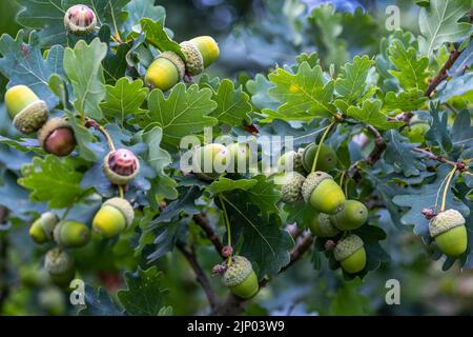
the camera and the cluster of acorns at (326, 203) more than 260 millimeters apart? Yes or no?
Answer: yes
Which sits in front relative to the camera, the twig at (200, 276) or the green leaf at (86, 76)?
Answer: green leaf
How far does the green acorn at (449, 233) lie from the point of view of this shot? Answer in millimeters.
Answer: 537
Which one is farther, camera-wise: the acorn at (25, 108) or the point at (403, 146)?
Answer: point at (403, 146)
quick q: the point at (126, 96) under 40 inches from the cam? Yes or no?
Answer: yes
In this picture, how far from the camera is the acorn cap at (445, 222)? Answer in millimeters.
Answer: 539
